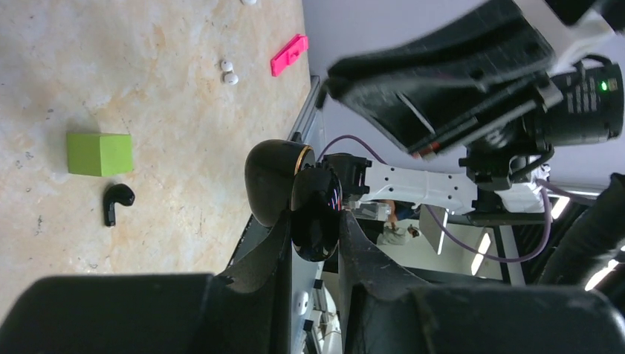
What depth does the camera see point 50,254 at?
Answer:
The camera is 19.6 cm from point 50,254.
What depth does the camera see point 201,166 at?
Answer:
The camera is 34.7 cm from point 201,166.
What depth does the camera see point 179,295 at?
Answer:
The camera is 3.3 cm from point 179,295.
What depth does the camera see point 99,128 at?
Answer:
The camera is 22.0 cm from point 99,128.
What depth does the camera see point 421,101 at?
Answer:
The camera is 19.8 cm from point 421,101.
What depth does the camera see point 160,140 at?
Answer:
The camera is 28.1 cm from point 160,140.
